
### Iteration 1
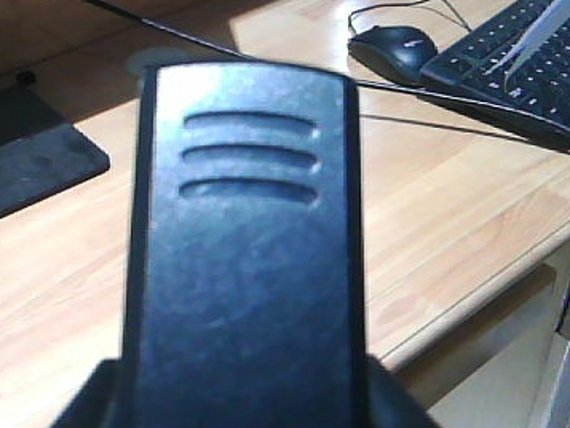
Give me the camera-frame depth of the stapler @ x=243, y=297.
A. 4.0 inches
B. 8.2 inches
A
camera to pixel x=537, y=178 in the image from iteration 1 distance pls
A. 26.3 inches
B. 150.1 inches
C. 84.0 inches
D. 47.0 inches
A

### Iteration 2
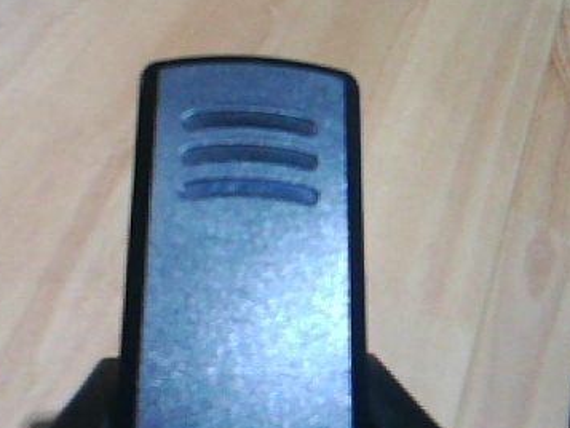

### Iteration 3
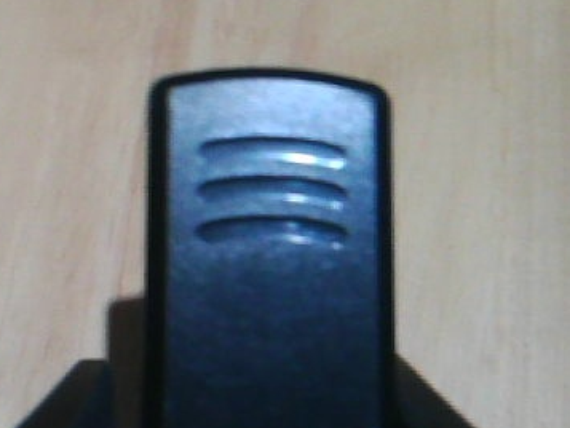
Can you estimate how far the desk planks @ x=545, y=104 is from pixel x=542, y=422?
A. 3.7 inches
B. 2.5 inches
A
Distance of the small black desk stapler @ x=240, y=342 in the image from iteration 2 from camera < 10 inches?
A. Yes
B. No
A
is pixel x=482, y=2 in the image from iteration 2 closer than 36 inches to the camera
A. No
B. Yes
B
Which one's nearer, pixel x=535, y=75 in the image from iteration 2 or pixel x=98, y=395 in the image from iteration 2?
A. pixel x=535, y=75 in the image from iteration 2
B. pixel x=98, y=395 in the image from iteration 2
B
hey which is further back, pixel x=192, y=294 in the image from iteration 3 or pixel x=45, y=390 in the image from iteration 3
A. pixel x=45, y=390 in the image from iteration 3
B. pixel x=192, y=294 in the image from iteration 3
A
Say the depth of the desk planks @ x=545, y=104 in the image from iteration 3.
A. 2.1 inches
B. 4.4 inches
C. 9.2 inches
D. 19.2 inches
C
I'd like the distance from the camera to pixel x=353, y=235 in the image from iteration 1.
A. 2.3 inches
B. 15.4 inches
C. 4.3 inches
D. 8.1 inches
C
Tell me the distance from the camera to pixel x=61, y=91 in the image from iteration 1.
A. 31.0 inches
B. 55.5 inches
A
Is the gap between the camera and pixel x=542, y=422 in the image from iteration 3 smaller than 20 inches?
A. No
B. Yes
B
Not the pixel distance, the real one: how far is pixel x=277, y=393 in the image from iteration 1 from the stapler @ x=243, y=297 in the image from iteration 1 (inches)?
0.5 inches
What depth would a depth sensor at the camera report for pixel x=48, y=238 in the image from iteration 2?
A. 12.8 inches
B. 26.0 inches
A
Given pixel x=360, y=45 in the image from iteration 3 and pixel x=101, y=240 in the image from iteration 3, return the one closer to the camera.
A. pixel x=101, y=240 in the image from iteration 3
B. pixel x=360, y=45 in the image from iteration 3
A
